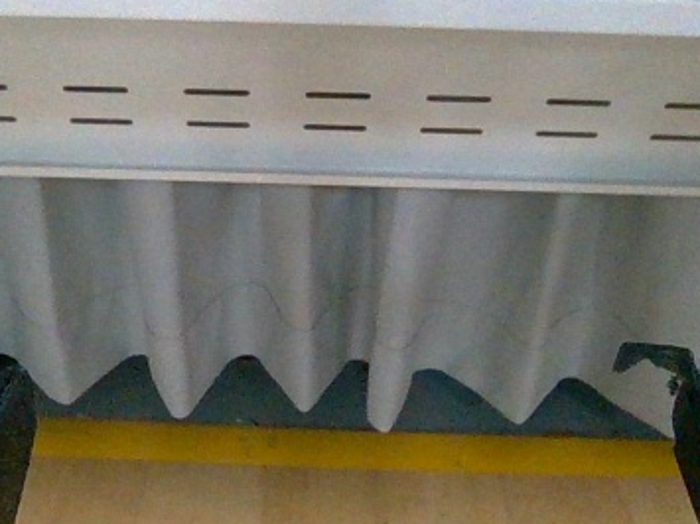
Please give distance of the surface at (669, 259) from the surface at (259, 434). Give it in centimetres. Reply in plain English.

Taking depth into account, the surface at (669, 259) and the surface at (259, 434) are 44.2 centimetres apart.

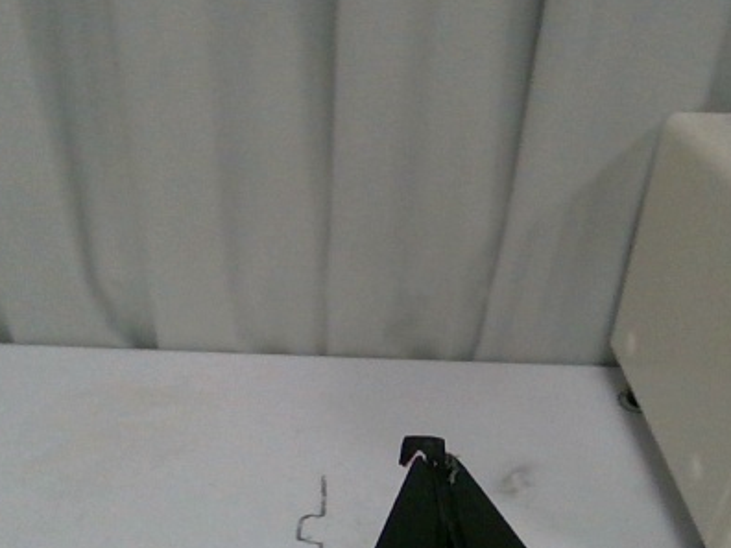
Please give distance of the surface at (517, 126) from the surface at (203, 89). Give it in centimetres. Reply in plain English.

Taking depth into account, the surface at (517, 126) and the surface at (203, 89) are 20.0 centimetres apart.

